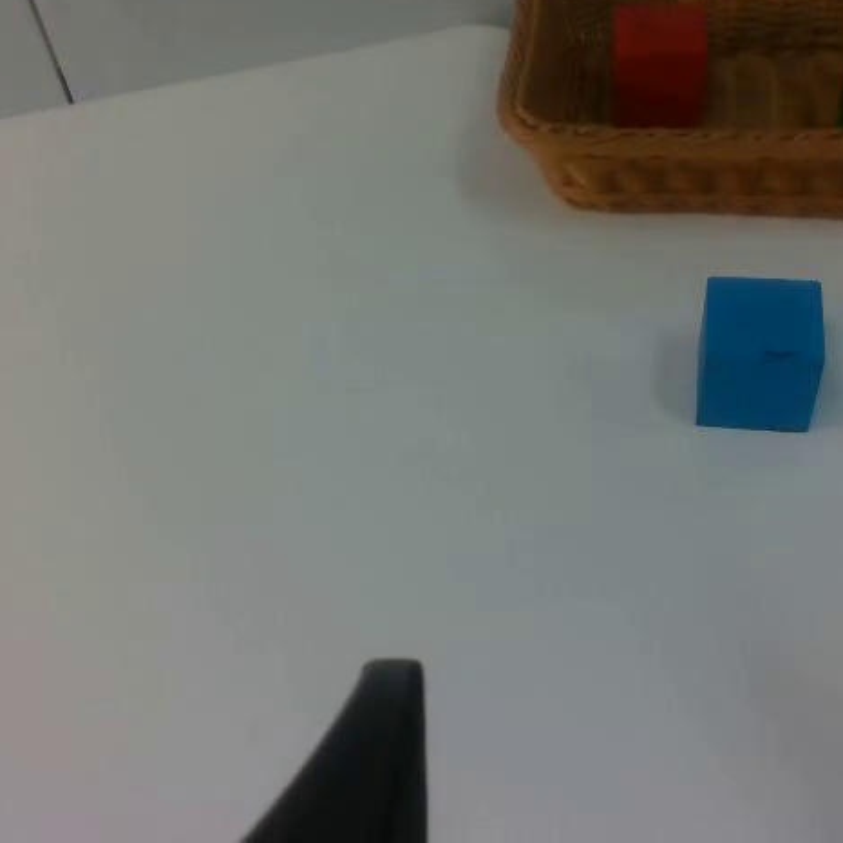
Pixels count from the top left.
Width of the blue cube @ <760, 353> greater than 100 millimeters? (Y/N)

N

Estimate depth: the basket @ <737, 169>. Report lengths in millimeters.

553

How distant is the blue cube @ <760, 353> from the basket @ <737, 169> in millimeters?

132

